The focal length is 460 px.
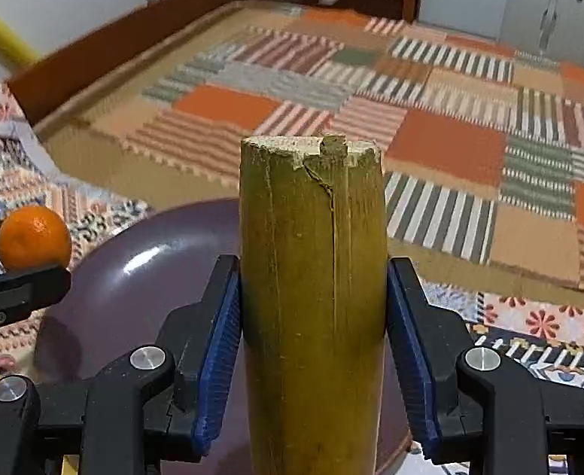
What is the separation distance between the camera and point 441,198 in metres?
0.62

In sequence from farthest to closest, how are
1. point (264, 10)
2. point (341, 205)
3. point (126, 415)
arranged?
point (264, 10), point (341, 205), point (126, 415)

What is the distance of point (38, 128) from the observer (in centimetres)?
73.3

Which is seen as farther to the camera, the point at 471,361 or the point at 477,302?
the point at 477,302

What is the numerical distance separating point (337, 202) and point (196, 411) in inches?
1.99

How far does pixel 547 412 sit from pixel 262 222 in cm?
7.0

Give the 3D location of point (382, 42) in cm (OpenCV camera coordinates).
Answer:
(21.6, -45.8, 102.0)

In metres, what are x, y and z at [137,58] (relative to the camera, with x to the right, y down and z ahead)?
(-0.345, -0.382, 0.928)

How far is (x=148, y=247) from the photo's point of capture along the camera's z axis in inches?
10.52

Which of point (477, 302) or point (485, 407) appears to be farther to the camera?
point (477, 302)

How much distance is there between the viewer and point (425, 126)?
748 millimetres

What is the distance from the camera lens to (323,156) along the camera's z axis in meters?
0.10

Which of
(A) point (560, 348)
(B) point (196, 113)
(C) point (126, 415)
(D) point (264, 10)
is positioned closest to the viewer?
(C) point (126, 415)

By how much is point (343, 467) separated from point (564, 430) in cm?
6.1

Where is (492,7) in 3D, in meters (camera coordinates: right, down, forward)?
(0.857, -0.950, 1.665)

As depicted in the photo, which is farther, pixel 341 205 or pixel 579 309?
pixel 579 309

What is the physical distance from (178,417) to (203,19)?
47.35 inches

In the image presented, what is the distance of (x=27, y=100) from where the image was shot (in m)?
0.69

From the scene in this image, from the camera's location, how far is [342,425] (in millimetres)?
109

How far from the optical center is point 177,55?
0.96 metres

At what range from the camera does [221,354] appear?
3.62 inches

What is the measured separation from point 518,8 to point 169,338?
1690 mm

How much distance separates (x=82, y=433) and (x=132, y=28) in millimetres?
995
